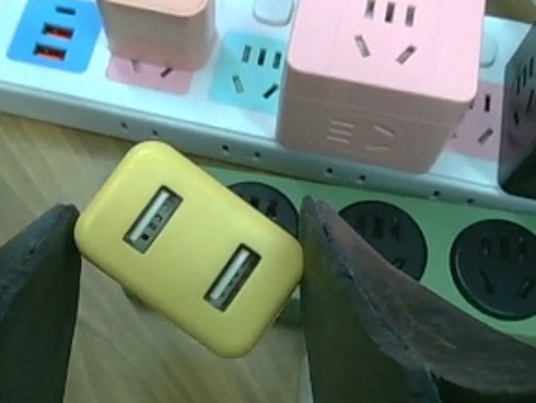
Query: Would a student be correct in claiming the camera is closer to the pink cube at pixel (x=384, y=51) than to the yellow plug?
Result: no
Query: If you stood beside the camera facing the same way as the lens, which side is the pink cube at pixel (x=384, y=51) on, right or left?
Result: right
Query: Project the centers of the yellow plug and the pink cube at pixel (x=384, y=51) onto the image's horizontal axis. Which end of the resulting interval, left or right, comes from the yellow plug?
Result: left
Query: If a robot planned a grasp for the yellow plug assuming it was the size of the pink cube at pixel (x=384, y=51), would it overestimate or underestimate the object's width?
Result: overestimate
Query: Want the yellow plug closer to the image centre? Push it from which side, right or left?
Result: left
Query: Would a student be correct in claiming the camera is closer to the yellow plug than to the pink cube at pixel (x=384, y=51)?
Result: yes
